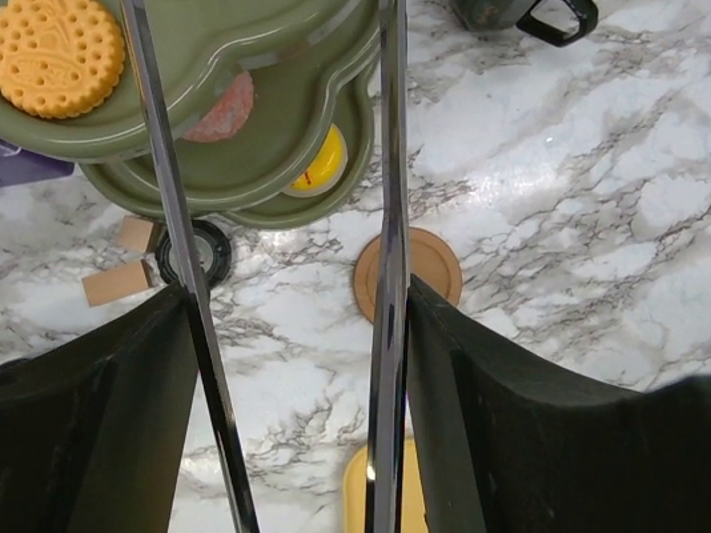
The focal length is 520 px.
Prompt: The orange biscuit width?
Response: 5 cm.

Prompt: Guess how far the orange biscuit is from the lens.
Response: 18 cm.

